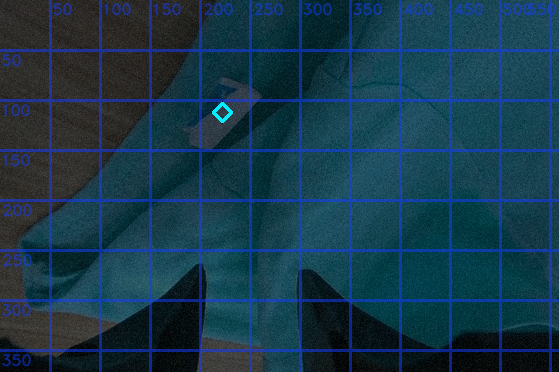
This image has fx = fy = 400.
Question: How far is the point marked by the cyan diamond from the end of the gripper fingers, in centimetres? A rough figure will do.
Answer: The gap is 6 cm.

